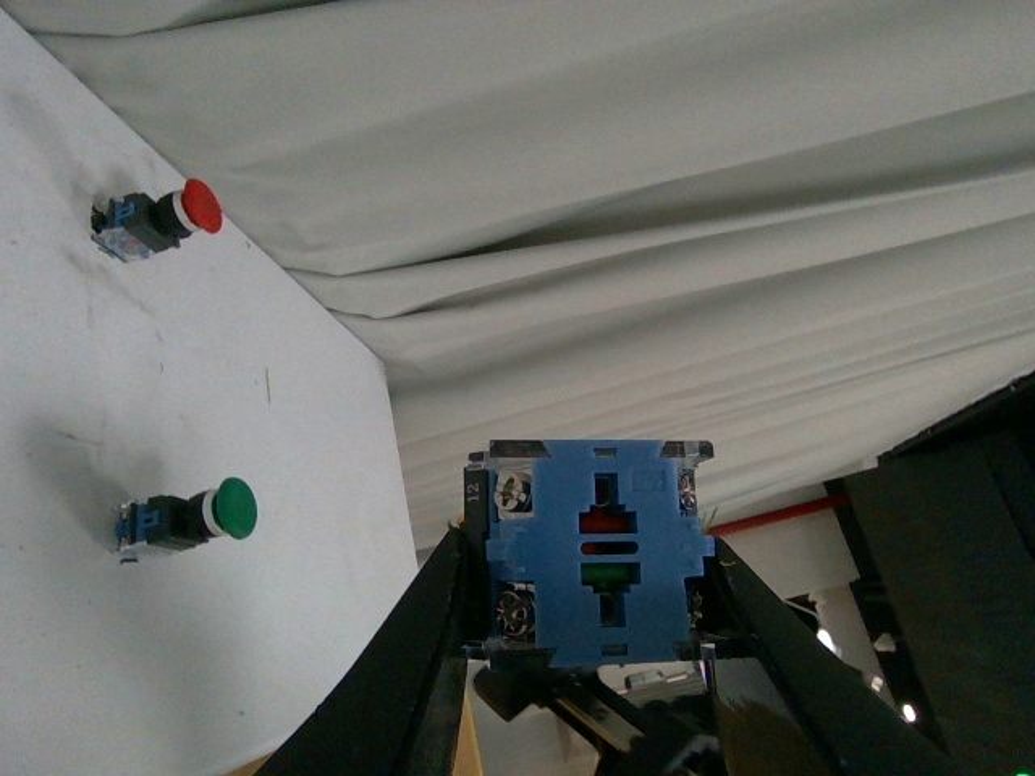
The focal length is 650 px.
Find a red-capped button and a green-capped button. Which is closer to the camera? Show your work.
Red-capped button: pixel (202, 209), depth ≈ 43.9 cm
Green-capped button: pixel (235, 510), depth ≈ 38.6 cm
Compare the depths: 38.6 < 43.9
Closer: green-capped button
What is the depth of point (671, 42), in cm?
48.6
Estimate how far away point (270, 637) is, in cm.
50.6
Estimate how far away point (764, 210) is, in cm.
71.1
